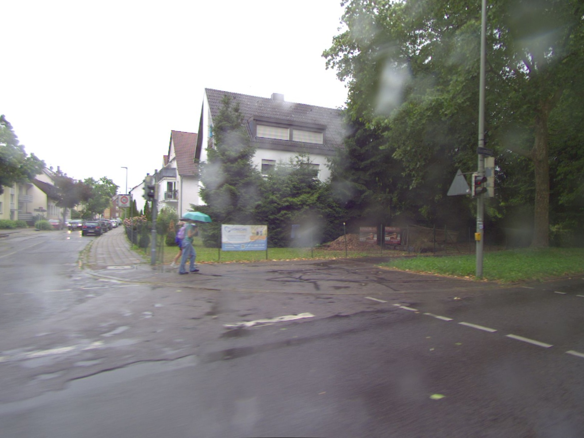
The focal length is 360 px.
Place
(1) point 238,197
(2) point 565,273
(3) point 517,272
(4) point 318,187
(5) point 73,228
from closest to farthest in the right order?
1. (3) point 517,272
2. (2) point 565,273
3. (1) point 238,197
4. (4) point 318,187
5. (5) point 73,228

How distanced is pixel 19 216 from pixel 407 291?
64.6 metres

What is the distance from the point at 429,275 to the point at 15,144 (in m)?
36.3

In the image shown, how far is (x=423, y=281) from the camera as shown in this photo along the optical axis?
890cm

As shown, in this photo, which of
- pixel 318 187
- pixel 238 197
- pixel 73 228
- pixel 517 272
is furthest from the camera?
pixel 73 228

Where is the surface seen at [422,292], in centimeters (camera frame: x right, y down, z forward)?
(276, 149, 760)

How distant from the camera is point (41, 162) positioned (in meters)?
32.6

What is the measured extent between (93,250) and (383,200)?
18.5 m

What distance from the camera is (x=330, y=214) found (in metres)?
24.7

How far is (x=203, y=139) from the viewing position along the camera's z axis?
2942 centimetres

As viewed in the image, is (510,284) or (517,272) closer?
(510,284)

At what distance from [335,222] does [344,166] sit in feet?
12.6

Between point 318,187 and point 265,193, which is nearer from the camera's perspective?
point 265,193

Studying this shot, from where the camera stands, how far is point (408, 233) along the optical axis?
77.8ft

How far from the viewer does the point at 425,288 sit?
26.8 feet

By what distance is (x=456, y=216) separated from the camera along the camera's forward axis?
2929 cm

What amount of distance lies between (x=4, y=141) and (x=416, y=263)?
35901mm

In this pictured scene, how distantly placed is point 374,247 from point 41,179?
62584 millimetres

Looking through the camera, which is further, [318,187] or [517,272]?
[318,187]

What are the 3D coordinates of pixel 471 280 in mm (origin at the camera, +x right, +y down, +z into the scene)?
(4694, 1535, 9469)

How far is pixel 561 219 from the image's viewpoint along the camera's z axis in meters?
32.7

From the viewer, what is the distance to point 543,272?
10.4m

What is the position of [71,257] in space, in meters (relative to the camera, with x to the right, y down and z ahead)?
(-8.95, 1.50, 14.47)
